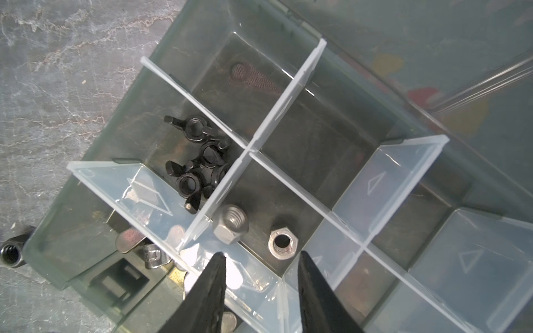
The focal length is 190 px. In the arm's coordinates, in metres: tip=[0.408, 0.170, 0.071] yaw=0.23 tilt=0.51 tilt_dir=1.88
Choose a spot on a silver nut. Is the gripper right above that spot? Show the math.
Silver nut: pixel (282, 241)
Where the gripper would land: (266, 232)
Error right in the image ≈ 0.012 m
Error up in the image ≈ -0.005 m
Image right, in the arm's axes = (cos(yaw), sin(yaw)) = (cos(0.23), sin(0.23)) = (0.974, 0.228)
Image up, in the arm's axes = (-sin(yaw), cos(yaw)) = (-0.228, 0.974)
Move = error right × image right + error up × image up = 0.012 × (0.974, 0.228) + (-0.005) × (-0.228, 0.974) = (0.013, -0.002) m
Goal = tip + move = (0.408, 0.170) + (0.013, -0.002) = (0.421, 0.168) m
Distance to move = √(0.013² + (-0.002)²) = 0.013 m
Lined up (within 0.02 m)? 0.013 < 0.02, so yes
